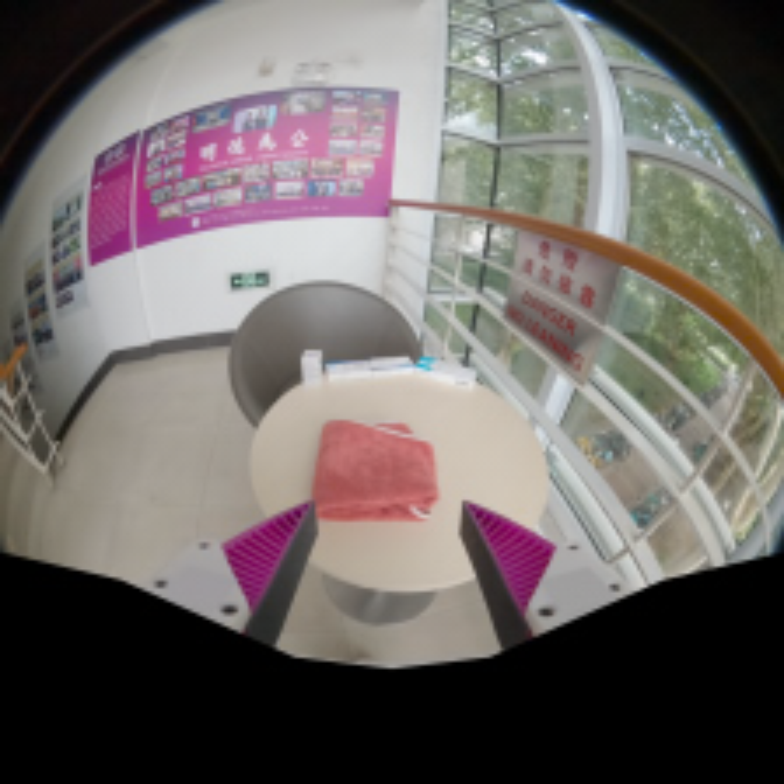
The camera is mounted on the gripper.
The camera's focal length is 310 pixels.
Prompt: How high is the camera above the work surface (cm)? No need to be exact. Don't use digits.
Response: forty-three centimetres

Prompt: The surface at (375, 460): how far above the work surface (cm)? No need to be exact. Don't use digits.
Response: four centimetres

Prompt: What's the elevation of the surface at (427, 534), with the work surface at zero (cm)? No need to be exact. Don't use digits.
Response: zero centimetres

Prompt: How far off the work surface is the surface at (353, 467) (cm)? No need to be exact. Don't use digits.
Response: four centimetres

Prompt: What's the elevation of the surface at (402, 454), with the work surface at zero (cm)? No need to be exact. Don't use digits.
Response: four centimetres

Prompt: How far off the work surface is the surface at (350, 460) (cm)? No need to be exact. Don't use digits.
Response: four centimetres

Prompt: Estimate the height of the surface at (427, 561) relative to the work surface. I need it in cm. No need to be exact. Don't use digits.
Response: zero centimetres

